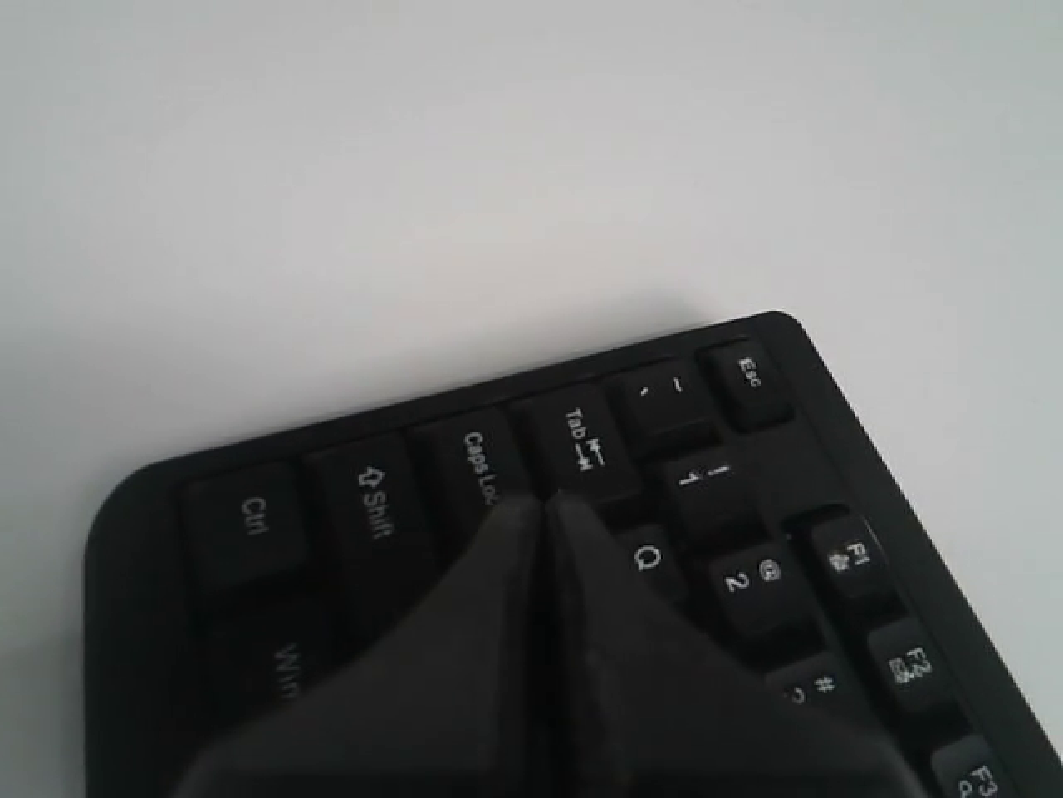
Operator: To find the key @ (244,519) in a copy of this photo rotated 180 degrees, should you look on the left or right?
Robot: right
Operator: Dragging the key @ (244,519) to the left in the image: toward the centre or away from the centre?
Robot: away from the centre
